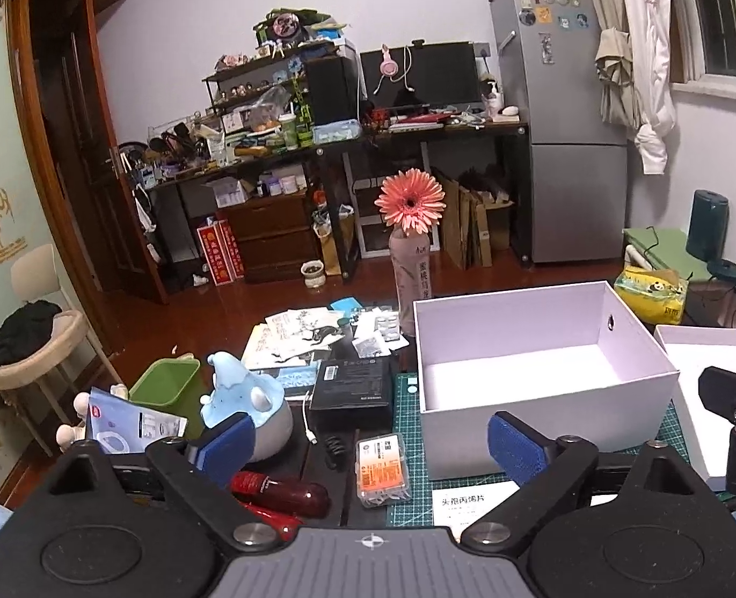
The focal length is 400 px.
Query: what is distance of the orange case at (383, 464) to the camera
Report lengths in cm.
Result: 39.9
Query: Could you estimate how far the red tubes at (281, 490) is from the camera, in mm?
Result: 387
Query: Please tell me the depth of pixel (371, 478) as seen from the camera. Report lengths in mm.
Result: 388
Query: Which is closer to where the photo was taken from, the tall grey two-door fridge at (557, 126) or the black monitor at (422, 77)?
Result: tall grey two-door fridge
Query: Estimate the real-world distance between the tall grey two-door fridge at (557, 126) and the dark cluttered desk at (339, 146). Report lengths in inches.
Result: 38.3
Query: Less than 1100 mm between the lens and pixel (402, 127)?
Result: Nope
